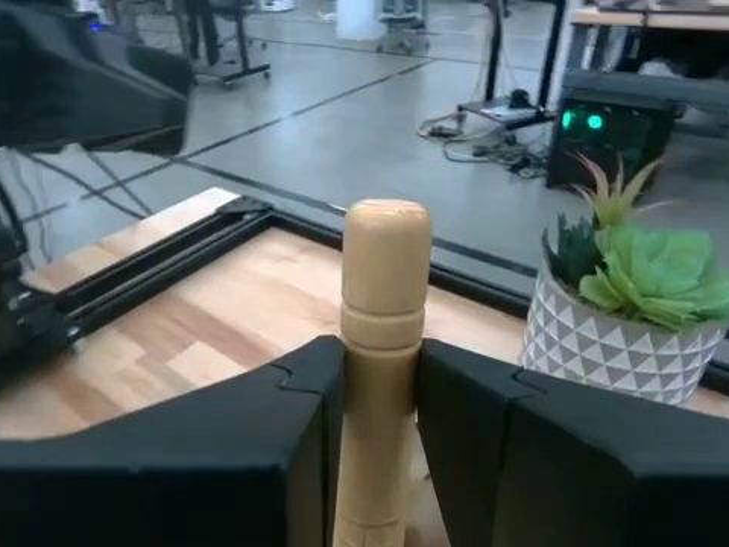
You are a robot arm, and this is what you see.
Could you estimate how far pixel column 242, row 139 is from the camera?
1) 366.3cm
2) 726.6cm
1
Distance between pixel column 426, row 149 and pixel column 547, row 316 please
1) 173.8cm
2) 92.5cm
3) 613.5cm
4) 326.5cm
4
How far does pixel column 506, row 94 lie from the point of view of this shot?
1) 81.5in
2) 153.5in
2
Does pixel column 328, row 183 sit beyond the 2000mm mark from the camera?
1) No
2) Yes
2
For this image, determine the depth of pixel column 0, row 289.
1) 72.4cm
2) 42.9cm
2
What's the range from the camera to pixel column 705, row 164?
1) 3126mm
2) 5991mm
1
